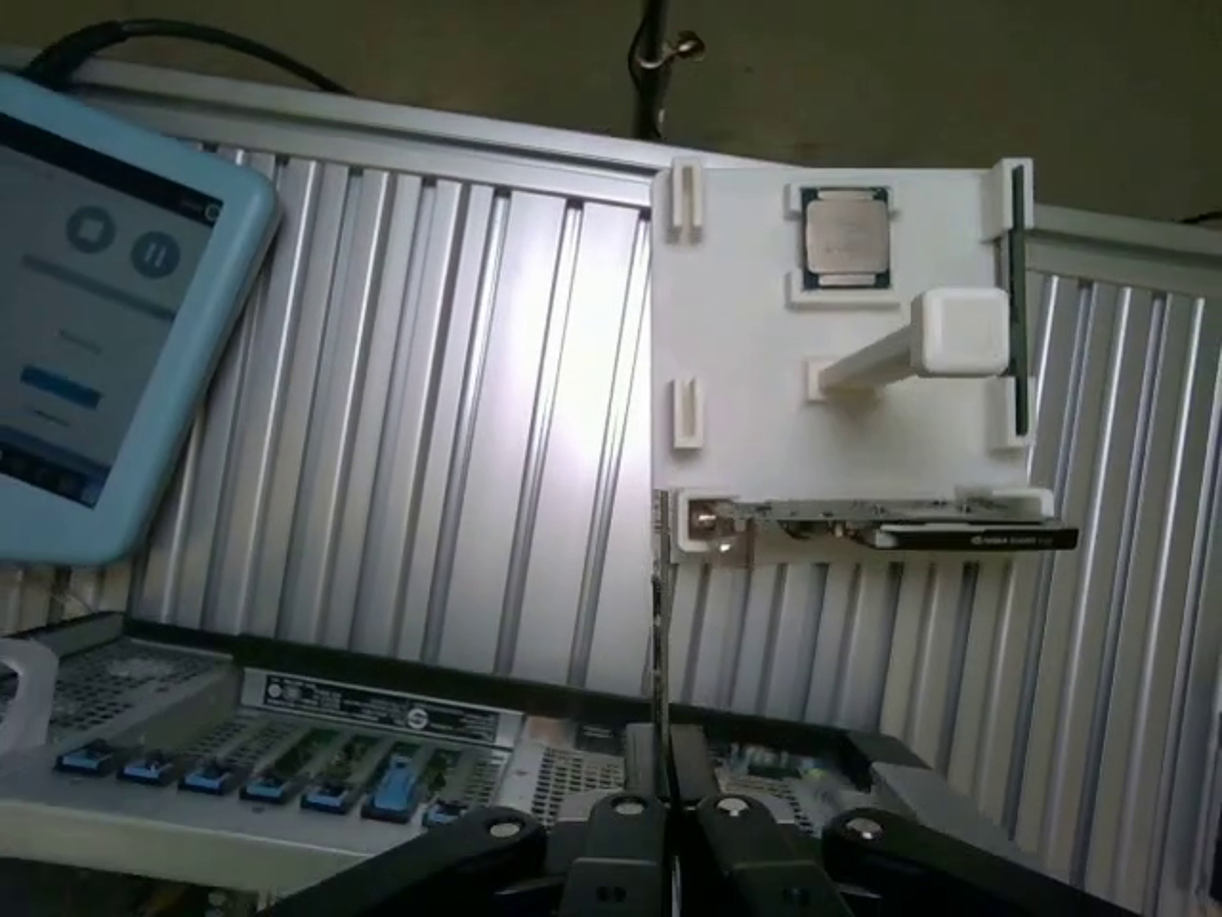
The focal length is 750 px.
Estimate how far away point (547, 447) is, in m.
0.400
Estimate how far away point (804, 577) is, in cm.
40.0
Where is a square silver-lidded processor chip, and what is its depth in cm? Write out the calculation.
Pixel: (846, 220)
Endpoints: (845, 190), (845, 287)
Span in the image = 287 - 190 = 97 px
Physical span ~ 5.1 cm
Depth = focal length * physical span / span in the image = 750 * 5.1 / 97 = 39.4 cm
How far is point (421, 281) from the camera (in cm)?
40.4
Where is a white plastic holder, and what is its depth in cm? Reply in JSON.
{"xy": [957, 335], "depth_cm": 24.7}
